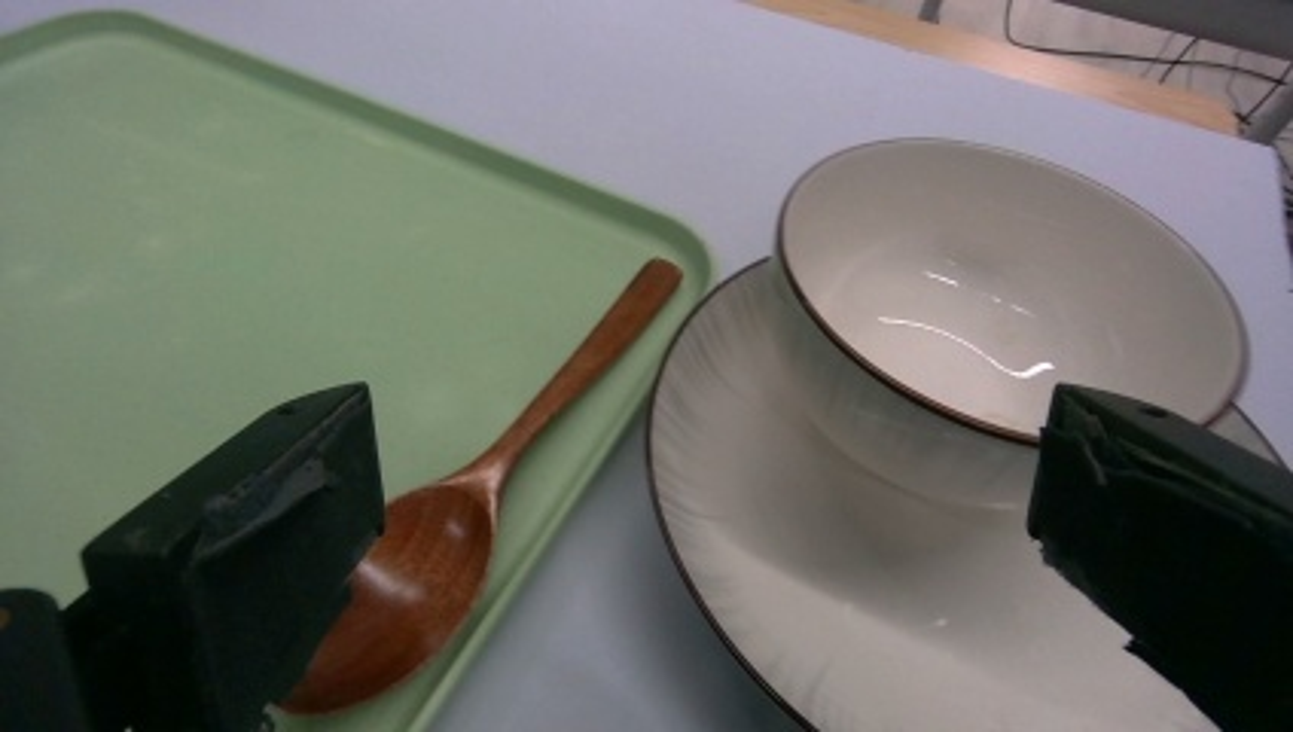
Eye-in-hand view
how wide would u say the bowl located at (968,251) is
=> Roughly 112 millimeters.
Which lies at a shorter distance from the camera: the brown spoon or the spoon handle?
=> The brown spoon.
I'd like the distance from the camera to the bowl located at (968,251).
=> Roughly 215 millimeters.
